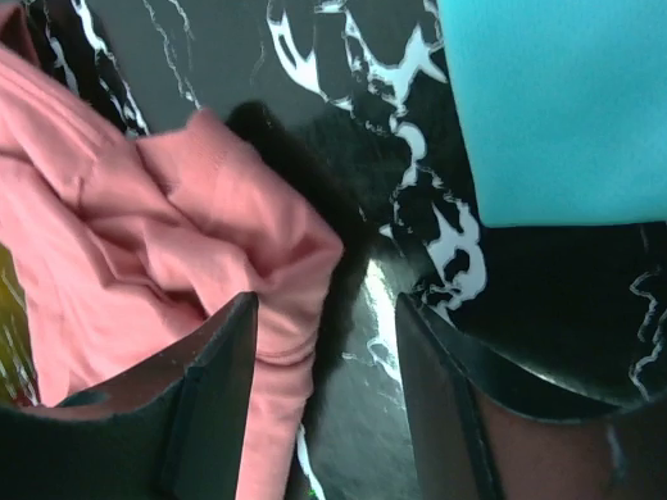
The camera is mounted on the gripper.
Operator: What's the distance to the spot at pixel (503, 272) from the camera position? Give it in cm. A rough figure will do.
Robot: approximately 13 cm
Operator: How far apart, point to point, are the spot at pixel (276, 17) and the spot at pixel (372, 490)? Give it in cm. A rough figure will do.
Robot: approximately 17 cm
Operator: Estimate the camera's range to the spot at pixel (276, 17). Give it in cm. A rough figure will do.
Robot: approximately 15 cm
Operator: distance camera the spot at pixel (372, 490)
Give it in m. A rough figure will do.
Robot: approximately 0.19 m
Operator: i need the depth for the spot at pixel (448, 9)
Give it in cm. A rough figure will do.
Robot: approximately 10 cm
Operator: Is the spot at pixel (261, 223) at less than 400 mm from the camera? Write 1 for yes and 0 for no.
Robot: 1
